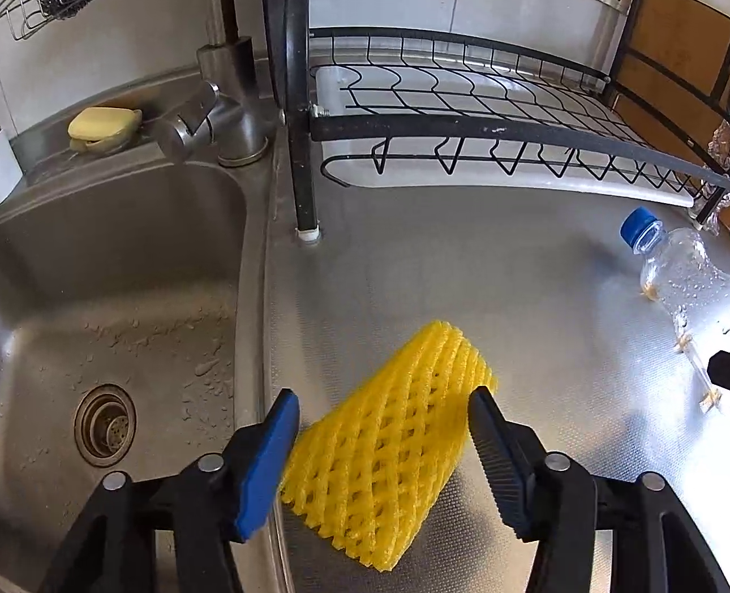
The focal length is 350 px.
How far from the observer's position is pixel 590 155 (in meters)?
0.22

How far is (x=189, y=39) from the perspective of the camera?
265mm

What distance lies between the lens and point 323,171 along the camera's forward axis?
0.576 ft

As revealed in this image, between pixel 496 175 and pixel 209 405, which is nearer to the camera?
pixel 496 175

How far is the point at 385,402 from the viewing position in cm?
10.7

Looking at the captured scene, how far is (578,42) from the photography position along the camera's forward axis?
29.8cm

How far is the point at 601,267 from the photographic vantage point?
0.18 meters

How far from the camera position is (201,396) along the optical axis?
13.94 inches

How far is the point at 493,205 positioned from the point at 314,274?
0.12 m

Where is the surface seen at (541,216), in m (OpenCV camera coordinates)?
(0.116, -0.054, 0.207)

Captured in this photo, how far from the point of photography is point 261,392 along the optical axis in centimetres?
14.2

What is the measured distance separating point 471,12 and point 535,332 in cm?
36.1

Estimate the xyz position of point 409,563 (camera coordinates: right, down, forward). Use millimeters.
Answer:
(15, 97, 99)

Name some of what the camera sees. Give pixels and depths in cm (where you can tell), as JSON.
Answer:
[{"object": "steel counter", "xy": [526, 258], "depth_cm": 18.6}, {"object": "yellow foam net", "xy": [385, 446]}, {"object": "sink", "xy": [101, 293], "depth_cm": 37.9}]

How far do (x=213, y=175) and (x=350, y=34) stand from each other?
0.20 metres

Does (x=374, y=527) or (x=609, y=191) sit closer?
(x=374, y=527)

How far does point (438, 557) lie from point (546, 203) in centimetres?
22.3

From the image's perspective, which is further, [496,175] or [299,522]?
[496,175]
